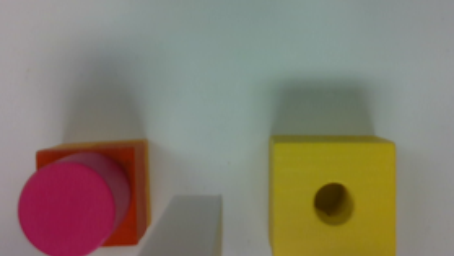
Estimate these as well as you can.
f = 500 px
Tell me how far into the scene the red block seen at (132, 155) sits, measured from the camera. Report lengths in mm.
207 millimeters

